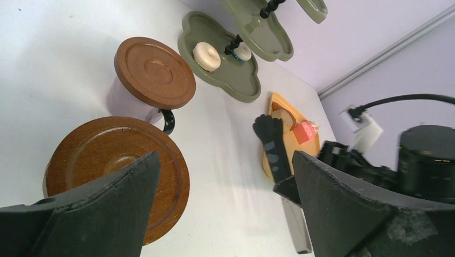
Is the small donut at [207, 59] narrow enough to fit between fingers that open to 0.033 m?
Options: No | Yes
No

What 3D move in camera directions (left/right, up/down, forward/back) takes the small donut at [207, 59] to the position of the orange-yellow tray at [280, 104]?
Options: left: 0.202 m, up: 0.080 m, forward: 0.190 m | right: 0.202 m, up: 0.080 m, forward: 0.190 m | right: 0.202 m, down: 0.080 m, forward: 0.190 m | left: 0.202 m, down: 0.080 m, forward: 0.190 m
right: 0.202 m, down: 0.080 m, forward: 0.190 m

